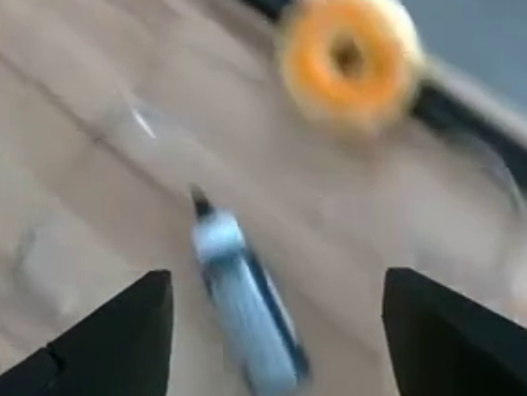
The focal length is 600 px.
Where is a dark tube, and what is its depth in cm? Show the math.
Pixel: (247, 306)
Edges: (214, 307), (269, 281)
Apparent span = sqrt((269 - 214)**2 + (307 - 281)**2) = 61 px
Physical span ~ 3.4 cm
Depth = focal length * physical span / apparent span = 600 * 3.4 / 61 = 33.4 cm
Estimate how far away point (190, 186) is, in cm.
38.0
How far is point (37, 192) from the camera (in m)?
0.389
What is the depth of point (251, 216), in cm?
37.5
